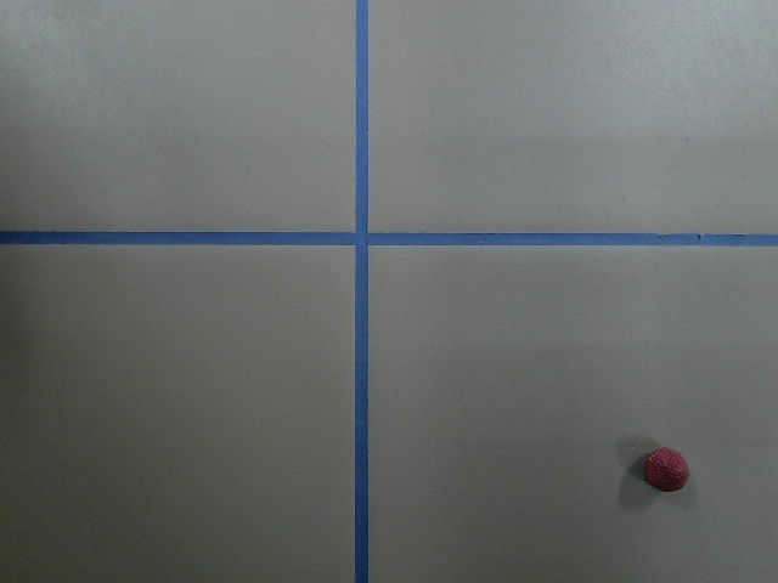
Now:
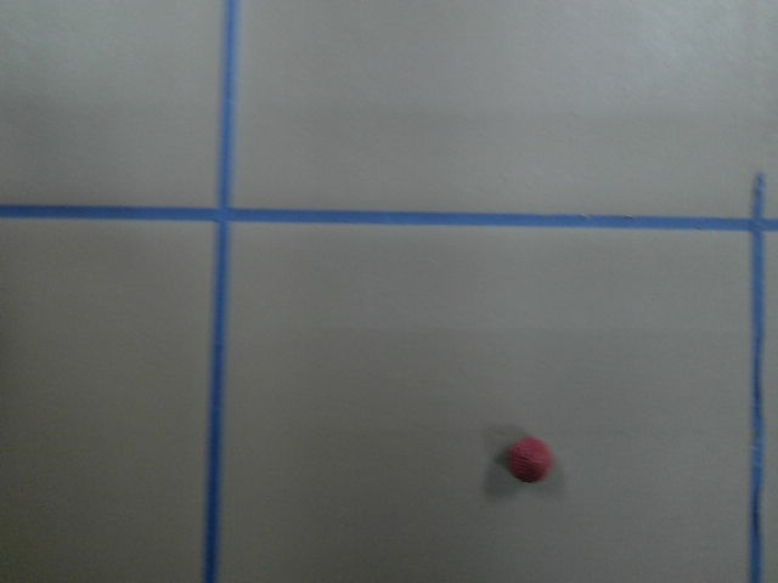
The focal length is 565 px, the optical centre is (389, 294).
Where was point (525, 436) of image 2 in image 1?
[657, 446]
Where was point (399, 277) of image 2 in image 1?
[530, 295]
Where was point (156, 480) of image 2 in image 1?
[303, 495]
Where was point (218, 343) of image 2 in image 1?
[360, 361]
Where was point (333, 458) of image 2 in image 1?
[473, 471]
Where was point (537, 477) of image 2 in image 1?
[678, 485]
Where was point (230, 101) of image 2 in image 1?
[366, 133]
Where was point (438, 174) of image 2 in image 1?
[563, 197]
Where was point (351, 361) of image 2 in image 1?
[487, 376]
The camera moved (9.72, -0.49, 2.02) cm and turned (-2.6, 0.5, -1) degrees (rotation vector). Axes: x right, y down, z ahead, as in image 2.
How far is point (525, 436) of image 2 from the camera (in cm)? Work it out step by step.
In image 1: (657, 446)
Lens distortion: small
Without the rotation = (657, 446) rotated by (2.6, -0.5, 1) degrees = (646, 423)
Disparity in x = 646 − 525 = 121 px
Pixels from centre = 646 − 389 = 257 px
Depth = (focal length × move right − pixels from centre × move ahead) ÷ disparity = (565 × 9.72 − 257 × 2.02) ÷ 121 = (5491.8 − 519.14) ÷ 121 = 4972.66 ÷ 121 = 41.1 cm
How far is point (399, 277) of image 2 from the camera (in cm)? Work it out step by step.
In image 1: (530, 295)
Lens distortion: small
Without the rotation = (530, 295) rotated by (2.6, -0.5, 1) degrees = (525, 272)
Disparity in x = 525 − 399 = 126 px
Pixels from centre = 525 − 389 = 136 px
Depth = (focal length × move right − pixels from centre × move ahead) ÷ disparity = (565 × 9.72 − 136 × 2.02) ÷ 126 = (5491.8 − 274.72) ÷ 126 = 5217.08 ÷ 126 = 41.4 cm
